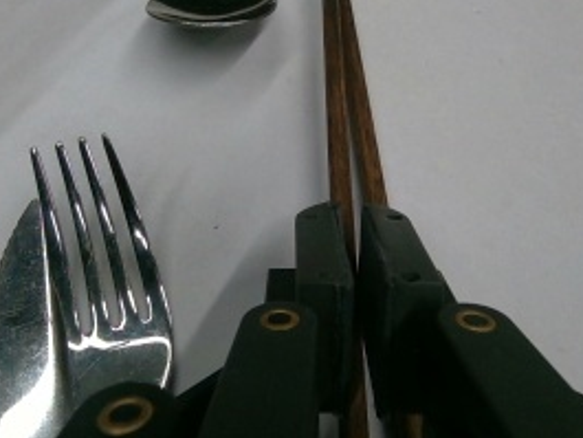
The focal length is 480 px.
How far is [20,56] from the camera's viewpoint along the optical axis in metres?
0.140

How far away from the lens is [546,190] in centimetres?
13.0

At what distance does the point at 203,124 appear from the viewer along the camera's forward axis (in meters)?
0.133

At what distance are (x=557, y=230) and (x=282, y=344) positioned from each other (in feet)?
0.312

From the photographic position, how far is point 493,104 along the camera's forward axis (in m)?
0.141

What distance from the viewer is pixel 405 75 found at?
144mm

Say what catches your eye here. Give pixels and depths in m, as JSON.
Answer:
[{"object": "fork", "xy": [102, 269], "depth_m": 0.114}, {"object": "knife", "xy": [9, 324], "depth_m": 0.102}]

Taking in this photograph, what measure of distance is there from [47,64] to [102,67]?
0.051ft

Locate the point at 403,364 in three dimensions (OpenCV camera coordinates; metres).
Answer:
(0.018, 0.023, 0.075)

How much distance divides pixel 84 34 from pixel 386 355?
0.425 ft

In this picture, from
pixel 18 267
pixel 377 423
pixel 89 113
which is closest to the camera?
pixel 377 423

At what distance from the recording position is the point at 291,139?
132mm

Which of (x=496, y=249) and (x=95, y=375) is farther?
(x=496, y=249)

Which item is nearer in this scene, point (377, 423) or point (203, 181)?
point (377, 423)

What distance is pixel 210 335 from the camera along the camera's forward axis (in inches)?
4.30

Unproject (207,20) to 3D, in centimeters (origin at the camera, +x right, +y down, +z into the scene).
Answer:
(-2.2, -5.3, 12.8)

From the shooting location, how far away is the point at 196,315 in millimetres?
111

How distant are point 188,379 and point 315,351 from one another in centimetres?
5.2
